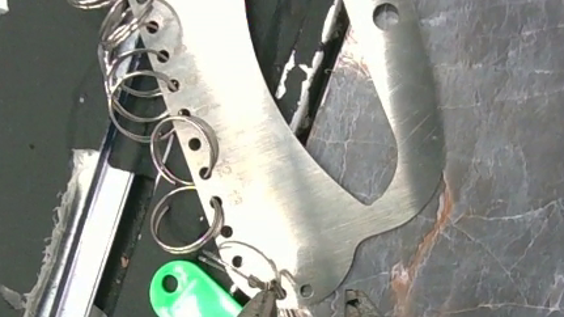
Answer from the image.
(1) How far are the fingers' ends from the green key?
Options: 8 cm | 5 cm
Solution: 5 cm
